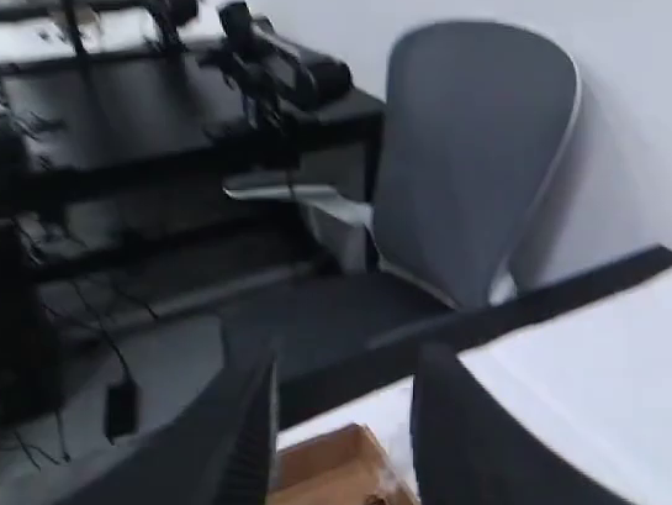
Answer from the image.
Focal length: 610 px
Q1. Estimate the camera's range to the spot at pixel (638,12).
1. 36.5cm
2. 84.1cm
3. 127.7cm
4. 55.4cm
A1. 2

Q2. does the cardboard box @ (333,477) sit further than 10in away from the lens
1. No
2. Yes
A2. 2

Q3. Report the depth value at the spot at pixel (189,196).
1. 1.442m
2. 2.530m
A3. 2

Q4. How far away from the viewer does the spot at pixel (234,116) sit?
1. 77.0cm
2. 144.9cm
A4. 2

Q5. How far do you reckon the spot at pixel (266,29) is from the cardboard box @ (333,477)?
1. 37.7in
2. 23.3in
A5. 1

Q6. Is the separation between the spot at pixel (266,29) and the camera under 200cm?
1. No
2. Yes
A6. 2

